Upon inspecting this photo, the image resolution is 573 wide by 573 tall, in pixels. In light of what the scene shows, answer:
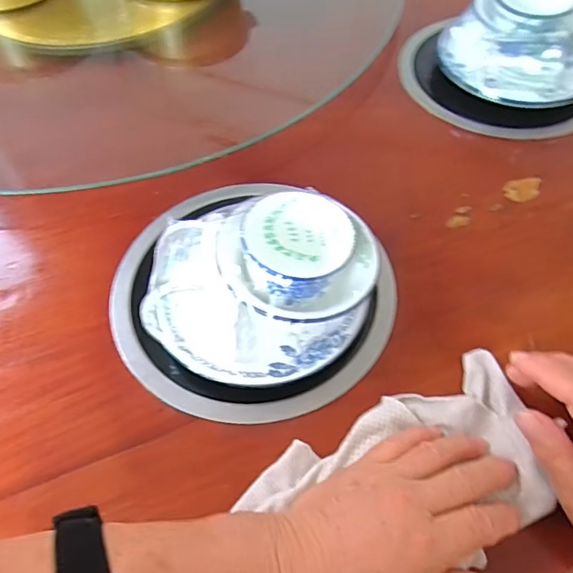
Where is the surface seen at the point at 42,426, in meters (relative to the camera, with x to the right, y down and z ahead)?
(-0.165, 0.095, 0.331)

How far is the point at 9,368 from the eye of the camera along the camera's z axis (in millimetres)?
356

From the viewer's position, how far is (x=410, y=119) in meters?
0.51

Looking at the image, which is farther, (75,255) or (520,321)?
(75,255)

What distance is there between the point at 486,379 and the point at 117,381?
258mm

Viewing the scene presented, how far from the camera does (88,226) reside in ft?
1.43

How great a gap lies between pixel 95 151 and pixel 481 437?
0.59 metres

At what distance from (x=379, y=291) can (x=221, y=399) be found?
14.7cm

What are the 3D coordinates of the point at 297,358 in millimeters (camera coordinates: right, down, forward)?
(8, 50, 338)

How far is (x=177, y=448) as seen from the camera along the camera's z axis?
0.32 meters

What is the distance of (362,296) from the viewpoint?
0.32 m

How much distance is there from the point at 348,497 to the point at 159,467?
12.7 cm

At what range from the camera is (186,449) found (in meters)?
0.32

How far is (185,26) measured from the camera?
62.8 centimetres

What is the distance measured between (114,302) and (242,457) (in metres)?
0.15

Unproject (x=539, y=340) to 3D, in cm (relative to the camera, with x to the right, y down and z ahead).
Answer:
(18.5, 3.9, 35.8)

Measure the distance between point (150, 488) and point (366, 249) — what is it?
209 mm

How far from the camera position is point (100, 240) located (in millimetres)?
427

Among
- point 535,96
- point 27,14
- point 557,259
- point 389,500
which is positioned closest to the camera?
point 389,500

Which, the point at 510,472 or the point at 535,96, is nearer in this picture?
the point at 510,472

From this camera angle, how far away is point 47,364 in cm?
35.7

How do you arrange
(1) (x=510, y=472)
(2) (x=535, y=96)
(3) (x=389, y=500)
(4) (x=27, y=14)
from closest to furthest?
(3) (x=389, y=500) → (1) (x=510, y=472) → (2) (x=535, y=96) → (4) (x=27, y=14)
